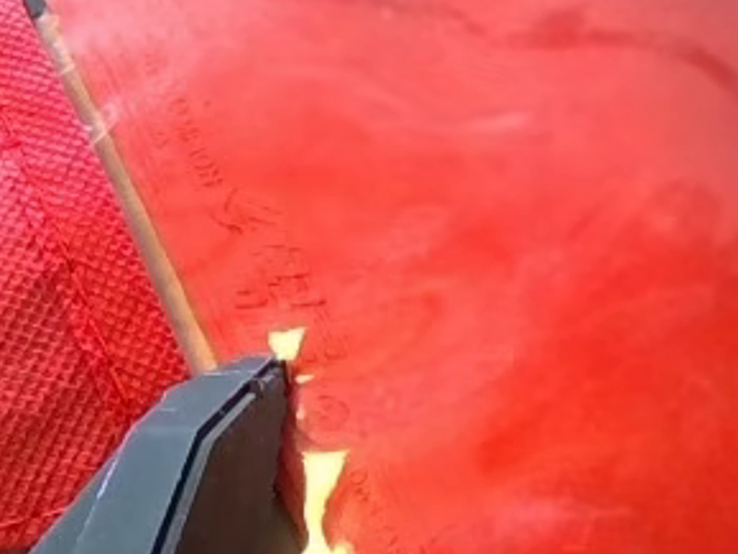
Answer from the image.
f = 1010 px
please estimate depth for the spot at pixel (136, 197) 14.1 centimetres
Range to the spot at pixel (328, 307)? 13.4 centimetres
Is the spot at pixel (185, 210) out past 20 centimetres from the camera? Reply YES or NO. NO
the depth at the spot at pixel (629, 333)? 13.2 centimetres
